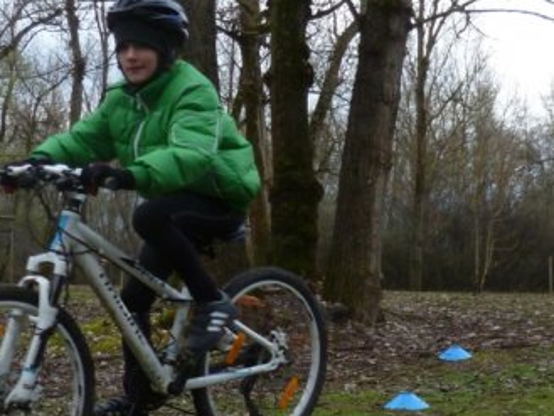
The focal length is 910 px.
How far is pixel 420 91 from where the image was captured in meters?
29.9

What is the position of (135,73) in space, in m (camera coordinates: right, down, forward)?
(-0.58, -0.56, 3.75)

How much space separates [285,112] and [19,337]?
6.98 m

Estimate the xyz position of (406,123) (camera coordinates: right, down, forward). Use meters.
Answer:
(5.17, -3.37, 37.52)

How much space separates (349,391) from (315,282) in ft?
12.3

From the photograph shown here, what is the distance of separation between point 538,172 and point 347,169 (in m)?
37.3

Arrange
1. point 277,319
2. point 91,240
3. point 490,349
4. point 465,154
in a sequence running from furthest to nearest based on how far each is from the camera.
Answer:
point 465,154 > point 490,349 > point 277,319 > point 91,240

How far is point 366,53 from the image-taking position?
861 centimetres

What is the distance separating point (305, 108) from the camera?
10.2 meters

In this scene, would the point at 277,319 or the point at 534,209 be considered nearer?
the point at 277,319

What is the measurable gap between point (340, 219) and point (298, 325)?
3839 mm

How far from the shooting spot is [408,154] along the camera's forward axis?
3869 centimetres

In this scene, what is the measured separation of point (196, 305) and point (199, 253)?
0.77ft

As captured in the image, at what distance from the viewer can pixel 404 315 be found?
9907 millimetres

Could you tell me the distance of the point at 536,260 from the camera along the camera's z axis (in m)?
45.5

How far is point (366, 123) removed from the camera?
8515mm

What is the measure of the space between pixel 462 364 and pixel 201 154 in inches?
173

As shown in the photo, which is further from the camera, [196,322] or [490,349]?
[490,349]

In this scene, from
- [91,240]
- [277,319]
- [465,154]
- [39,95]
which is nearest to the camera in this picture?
[91,240]

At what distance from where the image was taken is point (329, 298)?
8.60 m

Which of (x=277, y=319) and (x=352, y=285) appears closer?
(x=277, y=319)

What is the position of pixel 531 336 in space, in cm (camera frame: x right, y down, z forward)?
(238, 121, 881)

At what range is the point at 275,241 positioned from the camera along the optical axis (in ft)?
33.1
